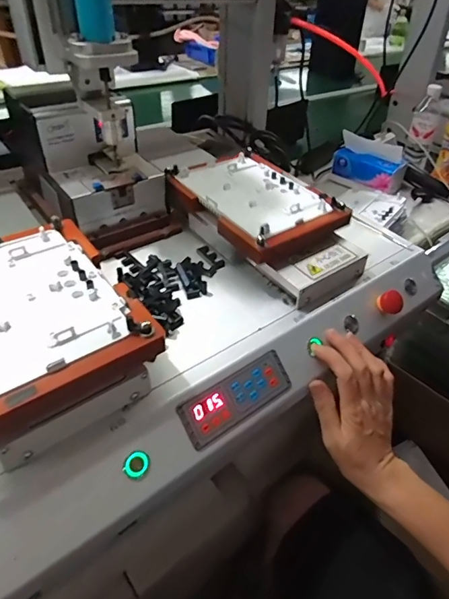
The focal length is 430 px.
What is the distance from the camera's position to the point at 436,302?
65.7 centimetres

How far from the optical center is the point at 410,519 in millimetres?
441

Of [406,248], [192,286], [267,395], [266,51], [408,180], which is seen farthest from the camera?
[408,180]

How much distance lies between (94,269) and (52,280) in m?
0.039

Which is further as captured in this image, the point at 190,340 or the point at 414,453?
the point at 414,453

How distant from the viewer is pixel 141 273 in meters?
0.527

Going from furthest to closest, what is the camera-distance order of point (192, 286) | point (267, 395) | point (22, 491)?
point (192, 286)
point (267, 395)
point (22, 491)

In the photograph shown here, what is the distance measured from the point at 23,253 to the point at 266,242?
0.251 m

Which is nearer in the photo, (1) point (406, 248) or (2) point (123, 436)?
(2) point (123, 436)

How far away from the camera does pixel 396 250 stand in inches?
22.74

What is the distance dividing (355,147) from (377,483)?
77.8cm

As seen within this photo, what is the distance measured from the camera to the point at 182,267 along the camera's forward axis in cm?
52.6

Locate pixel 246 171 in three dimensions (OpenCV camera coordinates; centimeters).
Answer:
(3.2, -18.8, 61.7)

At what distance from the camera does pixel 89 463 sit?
0.375 m

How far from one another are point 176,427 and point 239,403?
0.209ft

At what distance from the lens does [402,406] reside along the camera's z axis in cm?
76.1

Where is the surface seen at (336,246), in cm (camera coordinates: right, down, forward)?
(14.4, -6.8, 53.4)

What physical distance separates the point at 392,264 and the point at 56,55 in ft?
1.534

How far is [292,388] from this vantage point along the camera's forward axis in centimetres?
45.5

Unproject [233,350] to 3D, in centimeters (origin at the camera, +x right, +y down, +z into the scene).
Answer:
(1.0, 5.1, 45.0)

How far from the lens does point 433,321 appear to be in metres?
0.679

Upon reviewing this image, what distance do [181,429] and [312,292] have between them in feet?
0.673

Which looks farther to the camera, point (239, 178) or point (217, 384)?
point (239, 178)
